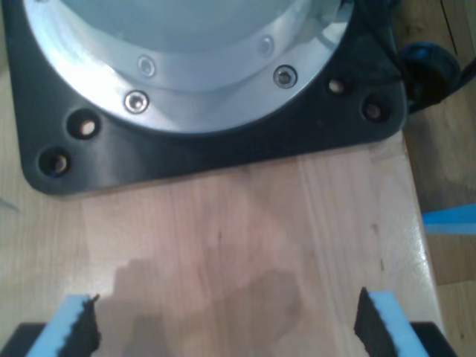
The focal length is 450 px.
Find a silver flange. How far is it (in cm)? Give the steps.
Pixel: (208, 111)
Edges: (53, 66), (323, 66)
Size in pixels = 323 - 53 = 270 px
Real size ≈ 9.4 cm
Distance = focal length · real size / size in pixels = 450 · 9.4 / 270 = 15.7 cm
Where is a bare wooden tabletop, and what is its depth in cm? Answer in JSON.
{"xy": [245, 237], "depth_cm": 17.2}
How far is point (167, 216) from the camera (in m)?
0.173
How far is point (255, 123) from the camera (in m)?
0.160
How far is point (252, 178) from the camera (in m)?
0.174
